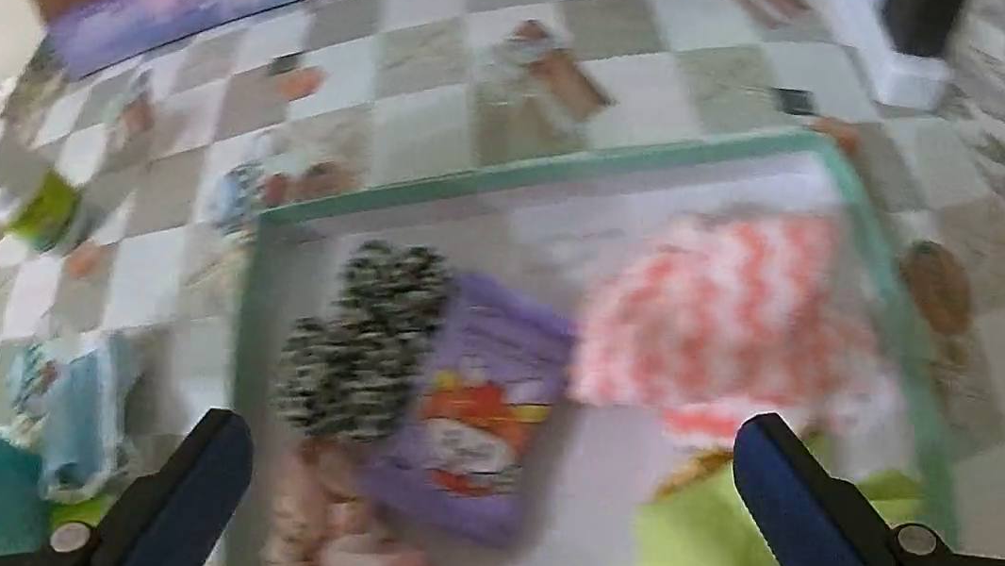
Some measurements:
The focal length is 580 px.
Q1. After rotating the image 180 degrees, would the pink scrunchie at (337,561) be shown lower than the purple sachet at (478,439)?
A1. No.

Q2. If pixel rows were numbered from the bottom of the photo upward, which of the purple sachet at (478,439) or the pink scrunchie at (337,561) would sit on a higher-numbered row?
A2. The purple sachet.

